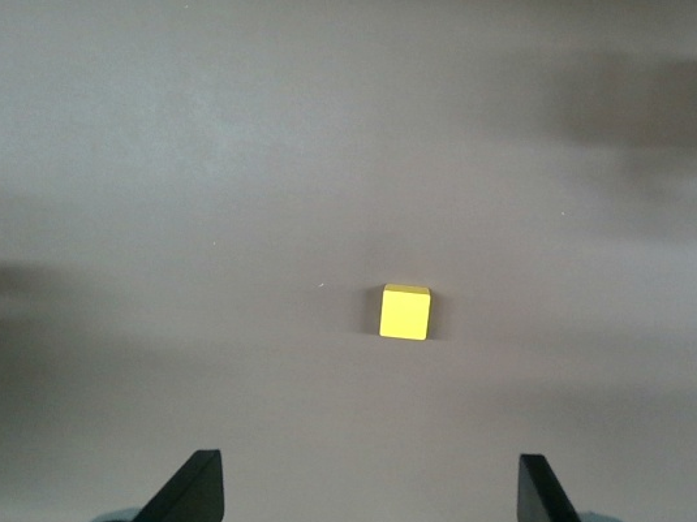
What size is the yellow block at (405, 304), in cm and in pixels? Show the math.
Actual size: about 5.4 cm
Edge pixels: (403, 337), (407, 286)
Apparent size = sqrt((407 - 403)^2 + (337 - 286)^2) = 51 px
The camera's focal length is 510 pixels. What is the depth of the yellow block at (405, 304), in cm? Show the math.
Depth = focal length * actual size / apparent size = 510 * 5.4 / 51 = 54.0 cm
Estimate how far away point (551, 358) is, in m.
0.590
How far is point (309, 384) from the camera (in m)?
0.599
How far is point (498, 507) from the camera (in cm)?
61.8
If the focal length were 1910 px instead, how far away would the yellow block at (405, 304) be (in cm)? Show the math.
Depth = focal length * actual size / apparent size = 1910 * 5.4 / 51 = 202.2 cm
